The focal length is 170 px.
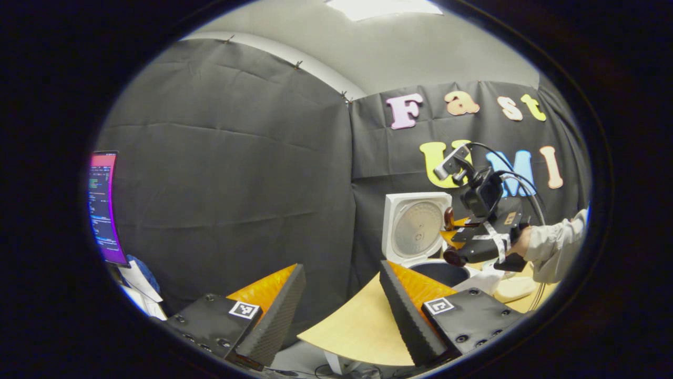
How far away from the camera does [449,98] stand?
86.9 centimetres

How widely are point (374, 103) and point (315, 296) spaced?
1.781 m

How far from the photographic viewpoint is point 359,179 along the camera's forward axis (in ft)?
4.223

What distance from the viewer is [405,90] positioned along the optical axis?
3.665ft

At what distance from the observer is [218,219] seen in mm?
528

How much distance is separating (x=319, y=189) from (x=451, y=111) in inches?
44.79

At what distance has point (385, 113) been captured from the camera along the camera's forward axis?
122.1 centimetres

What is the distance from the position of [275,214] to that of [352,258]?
2.637ft

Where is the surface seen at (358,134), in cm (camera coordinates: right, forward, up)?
(18.3, 134.6, 54.7)

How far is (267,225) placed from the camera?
2.364 ft

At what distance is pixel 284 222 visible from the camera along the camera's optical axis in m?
0.802

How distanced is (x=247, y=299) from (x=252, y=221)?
667 mm

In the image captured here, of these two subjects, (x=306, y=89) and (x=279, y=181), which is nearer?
(x=279, y=181)

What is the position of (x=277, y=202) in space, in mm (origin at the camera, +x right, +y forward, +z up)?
(-289, 780, -65)

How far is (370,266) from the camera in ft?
3.786

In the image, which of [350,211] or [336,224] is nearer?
[336,224]
